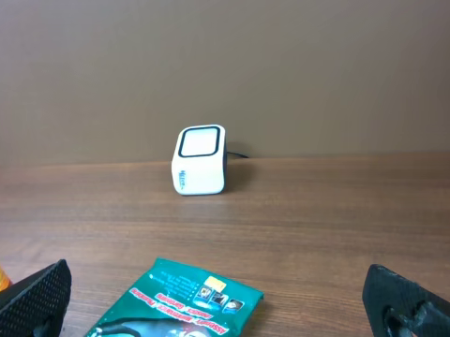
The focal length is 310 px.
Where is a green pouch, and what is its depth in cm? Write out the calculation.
Position in the image: (184, 302)
Edges: (120, 297), (262, 297)
Size in the image = 262 - 120 = 142 px
Physical size ~ 14.5 cm
Distance from the camera = focal length * physical size / size in the image = 310 * 14.5 / 142 = 31.7 cm
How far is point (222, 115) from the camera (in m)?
0.617
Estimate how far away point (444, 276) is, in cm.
30.5
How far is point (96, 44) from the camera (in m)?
0.607
